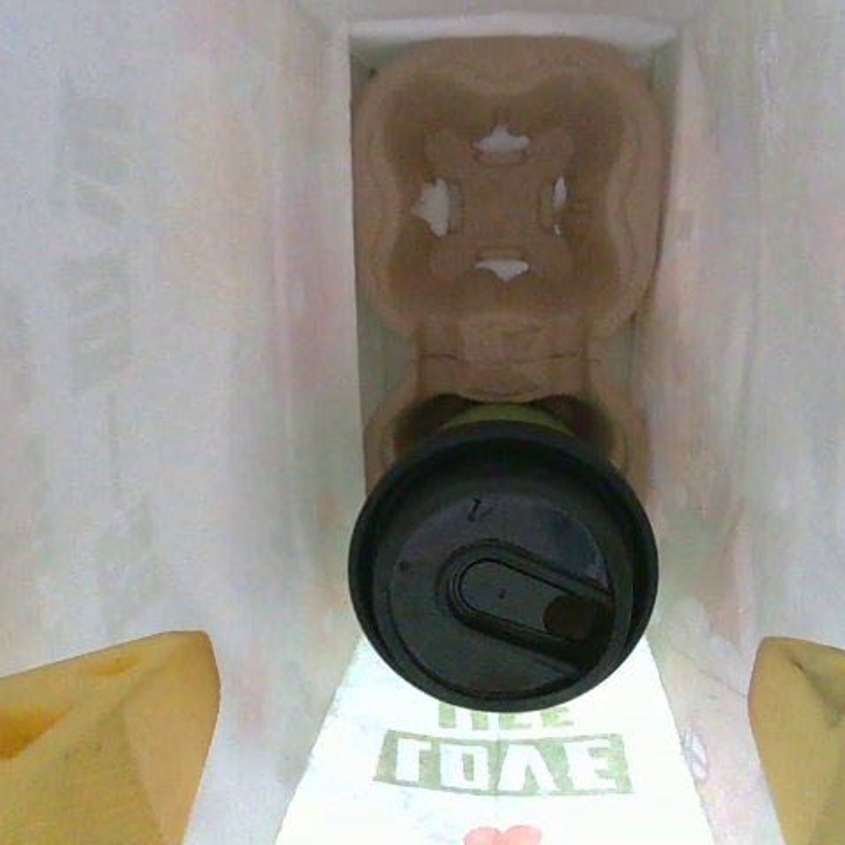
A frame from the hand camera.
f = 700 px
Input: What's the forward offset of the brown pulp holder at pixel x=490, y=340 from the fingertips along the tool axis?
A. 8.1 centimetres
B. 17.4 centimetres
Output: B. 17.4 centimetres
